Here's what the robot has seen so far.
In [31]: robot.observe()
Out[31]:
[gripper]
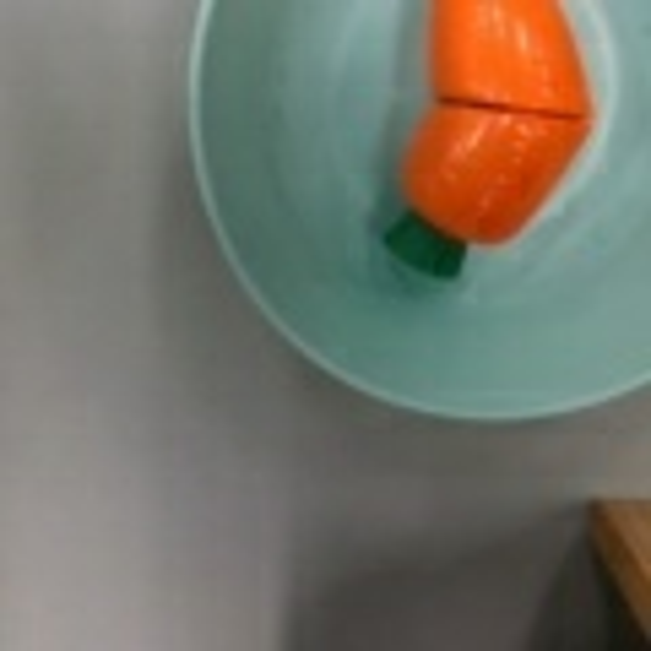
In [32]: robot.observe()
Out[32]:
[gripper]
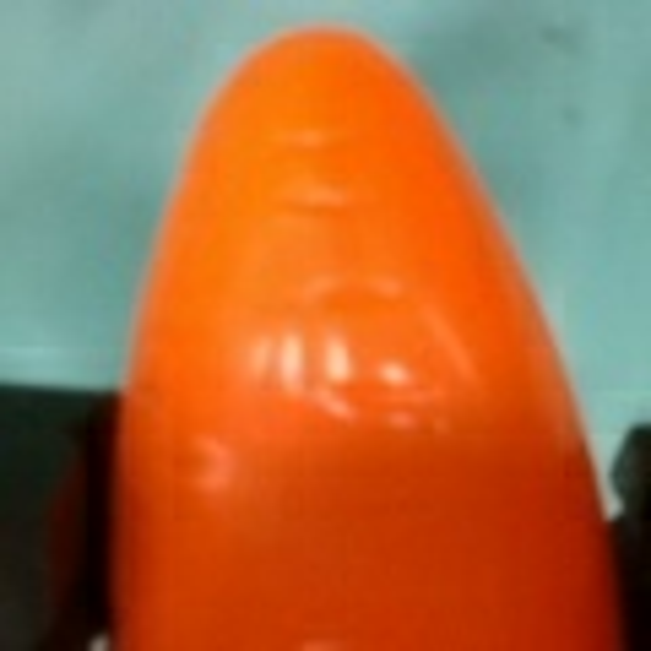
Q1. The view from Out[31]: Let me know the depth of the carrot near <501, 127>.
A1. 17.3 cm

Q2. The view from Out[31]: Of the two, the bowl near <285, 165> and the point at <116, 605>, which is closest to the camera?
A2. the bowl near <285, 165>

